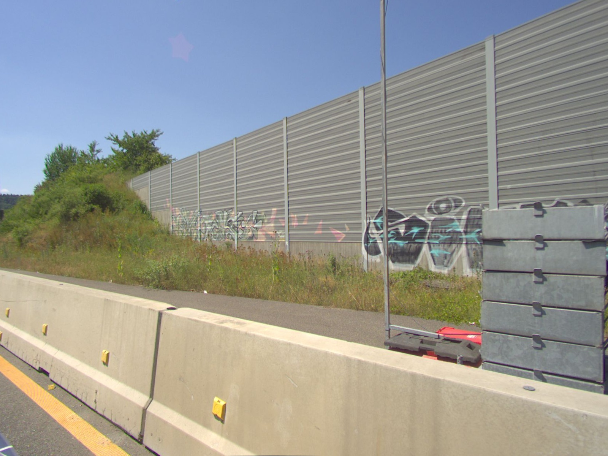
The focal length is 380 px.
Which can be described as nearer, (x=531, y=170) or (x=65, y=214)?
(x=531, y=170)

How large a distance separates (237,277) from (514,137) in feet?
24.3

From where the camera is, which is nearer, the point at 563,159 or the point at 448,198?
the point at 563,159

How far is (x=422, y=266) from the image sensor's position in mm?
11081

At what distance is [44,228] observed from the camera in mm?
23556

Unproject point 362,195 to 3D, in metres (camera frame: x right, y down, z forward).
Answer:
(1.91, -1.05, 12.65)

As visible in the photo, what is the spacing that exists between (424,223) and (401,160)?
1994mm

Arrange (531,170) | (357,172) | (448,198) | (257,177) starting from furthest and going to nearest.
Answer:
(257,177), (357,172), (448,198), (531,170)

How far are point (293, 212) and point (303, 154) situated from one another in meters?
2.27

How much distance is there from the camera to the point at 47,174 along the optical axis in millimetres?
50873

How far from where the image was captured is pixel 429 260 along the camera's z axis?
10.9 meters

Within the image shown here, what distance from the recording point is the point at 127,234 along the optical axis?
2162 cm

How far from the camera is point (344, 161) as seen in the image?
13.3m

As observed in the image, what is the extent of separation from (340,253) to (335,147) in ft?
12.0

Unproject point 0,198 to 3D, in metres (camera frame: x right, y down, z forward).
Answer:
(-38.89, -3.67, 45.81)

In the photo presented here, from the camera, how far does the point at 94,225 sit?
2232 cm

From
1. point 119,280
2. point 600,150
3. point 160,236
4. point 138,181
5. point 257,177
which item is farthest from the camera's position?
point 138,181

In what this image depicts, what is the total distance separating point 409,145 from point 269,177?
22.4ft

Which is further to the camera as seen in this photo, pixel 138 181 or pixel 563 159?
pixel 138 181

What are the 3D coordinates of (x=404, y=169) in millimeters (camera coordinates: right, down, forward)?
(2965, -1683, 11527)

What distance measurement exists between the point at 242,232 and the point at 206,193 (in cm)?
419

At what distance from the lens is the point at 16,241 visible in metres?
23.2

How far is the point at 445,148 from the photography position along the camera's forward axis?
1058cm
